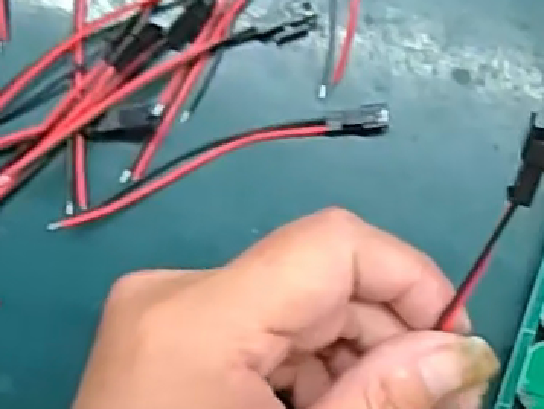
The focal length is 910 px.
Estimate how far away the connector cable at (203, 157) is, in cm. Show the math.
Endpoints: (50, 226), (389, 121)
Physical span ≈ 10.5 cm
Span in pixels = √((389 - 50)² + (226 - 121)²) = 355 px
Depth = focal length · physical span / span in pixels = 910 · 10.5 / 355 = 26.9 cm
